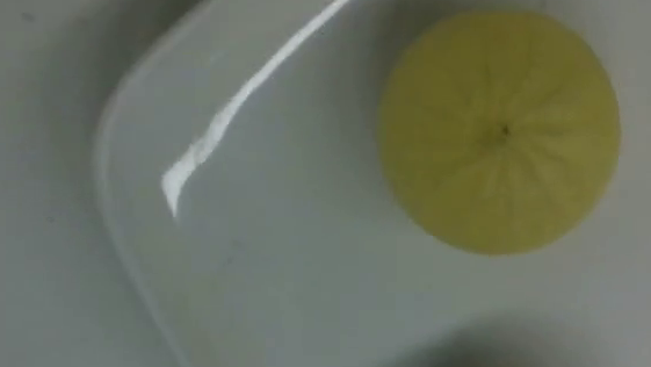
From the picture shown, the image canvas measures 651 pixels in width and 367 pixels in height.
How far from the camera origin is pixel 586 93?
0.765 feet

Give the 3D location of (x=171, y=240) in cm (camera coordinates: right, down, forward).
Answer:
(-4.1, 1.5, 27.6)

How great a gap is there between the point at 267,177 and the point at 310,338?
4.4cm

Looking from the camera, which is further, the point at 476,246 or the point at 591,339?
the point at 591,339

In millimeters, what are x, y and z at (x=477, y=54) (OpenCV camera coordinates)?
(33, -28, 236)

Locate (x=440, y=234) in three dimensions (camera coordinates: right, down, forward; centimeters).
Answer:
(2.6, 1.2, 24.0)

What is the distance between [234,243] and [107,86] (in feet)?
0.174

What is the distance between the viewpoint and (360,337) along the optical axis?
275 millimetres

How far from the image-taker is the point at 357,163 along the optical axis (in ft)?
0.897

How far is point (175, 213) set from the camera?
27.6 centimetres

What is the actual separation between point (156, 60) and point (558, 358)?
130 millimetres

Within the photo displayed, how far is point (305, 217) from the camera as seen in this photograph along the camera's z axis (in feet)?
0.900

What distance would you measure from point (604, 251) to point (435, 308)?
4.5 centimetres

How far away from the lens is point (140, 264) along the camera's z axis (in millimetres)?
277

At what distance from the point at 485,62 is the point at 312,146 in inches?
2.25

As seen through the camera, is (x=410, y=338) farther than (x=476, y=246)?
Yes

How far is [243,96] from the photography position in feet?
0.893

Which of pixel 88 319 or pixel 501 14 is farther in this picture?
pixel 88 319

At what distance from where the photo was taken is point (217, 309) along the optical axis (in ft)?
0.906

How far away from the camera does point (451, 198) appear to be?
0.766 feet

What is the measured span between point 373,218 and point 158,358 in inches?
2.71
